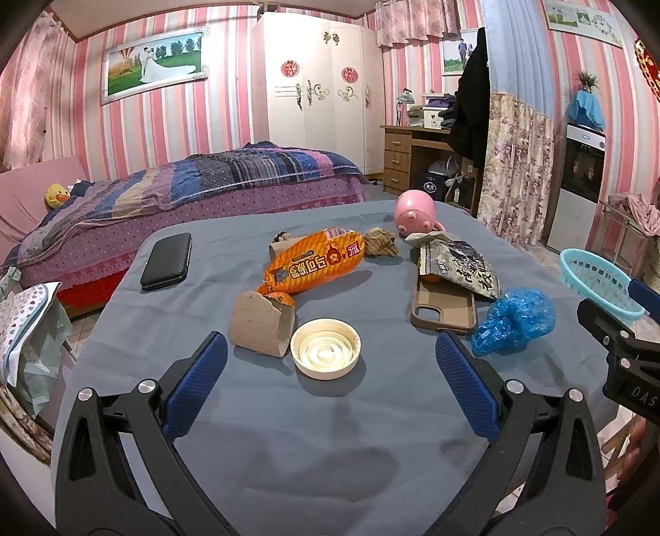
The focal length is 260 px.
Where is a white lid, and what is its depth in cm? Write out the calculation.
Location: (326, 354)
Edges: (292, 357), (361, 340)
Apparent size = sqrt((361 - 292)^2 + (357 - 340)^2) = 71 px
True size ≈ 6.3 cm
Distance from the camera = focal length * true size / apparent size = 260 * 6.3 / 71 = 23.1 cm
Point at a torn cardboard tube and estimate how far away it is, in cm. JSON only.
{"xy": [261, 324], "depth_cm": 22.1}
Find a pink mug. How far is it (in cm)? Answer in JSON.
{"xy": [414, 210], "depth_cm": 40.5}
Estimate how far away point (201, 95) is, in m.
2.210
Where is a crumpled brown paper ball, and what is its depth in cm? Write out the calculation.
Location: (381, 242)
Edges: (380, 228), (380, 256)
Apparent size = 256 - 228 = 28 px
True size ≈ 4.3 cm
Distance from the camera = focal length * true size / apparent size = 260 * 4.3 / 28 = 39.9 cm
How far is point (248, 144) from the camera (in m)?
2.791
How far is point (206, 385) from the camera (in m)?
0.084
